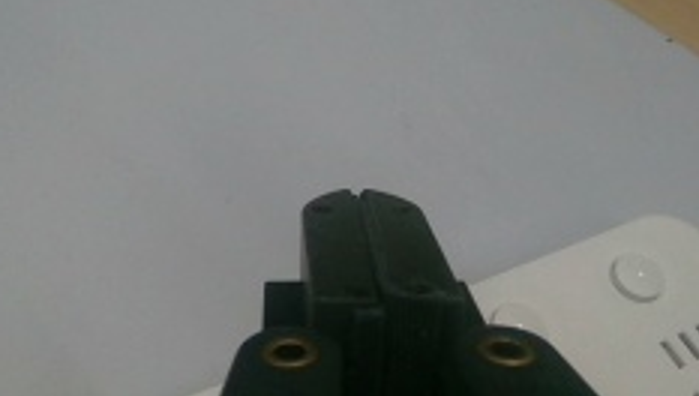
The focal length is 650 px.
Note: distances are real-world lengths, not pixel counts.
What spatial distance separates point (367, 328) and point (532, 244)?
173mm

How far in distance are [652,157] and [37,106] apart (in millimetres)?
240

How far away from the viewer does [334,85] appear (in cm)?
26.8

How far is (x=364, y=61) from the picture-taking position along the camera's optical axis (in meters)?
0.279

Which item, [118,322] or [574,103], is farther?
[574,103]

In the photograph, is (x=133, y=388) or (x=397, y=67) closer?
(x=133, y=388)

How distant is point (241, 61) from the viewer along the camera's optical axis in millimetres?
269

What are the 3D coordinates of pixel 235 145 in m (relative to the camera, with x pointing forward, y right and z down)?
(0.243, -0.043, -0.020)

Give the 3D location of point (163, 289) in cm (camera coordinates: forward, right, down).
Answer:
(20.5, -6.0, 2.9)

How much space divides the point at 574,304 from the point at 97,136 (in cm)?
17.2

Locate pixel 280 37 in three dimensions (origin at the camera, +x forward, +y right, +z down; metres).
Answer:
(0.280, -0.030, -0.069)

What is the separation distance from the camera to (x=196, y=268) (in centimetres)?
21.1

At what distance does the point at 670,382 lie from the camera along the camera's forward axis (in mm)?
177

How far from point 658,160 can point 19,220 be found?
240mm

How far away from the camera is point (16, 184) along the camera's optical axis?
21.9 centimetres

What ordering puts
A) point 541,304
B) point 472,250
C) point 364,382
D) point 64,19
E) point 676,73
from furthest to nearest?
point 676,73 → point 64,19 → point 472,250 → point 541,304 → point 364,382

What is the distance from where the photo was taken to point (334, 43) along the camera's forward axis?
0.926ft

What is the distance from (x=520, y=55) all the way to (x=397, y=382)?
9.53 inches

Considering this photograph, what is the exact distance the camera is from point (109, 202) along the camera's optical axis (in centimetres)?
22.1

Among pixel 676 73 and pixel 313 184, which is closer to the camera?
pixel 313 184

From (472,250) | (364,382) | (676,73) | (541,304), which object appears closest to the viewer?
(364,382)

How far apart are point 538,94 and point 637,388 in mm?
140

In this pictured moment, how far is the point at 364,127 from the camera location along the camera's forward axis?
0.844 ft
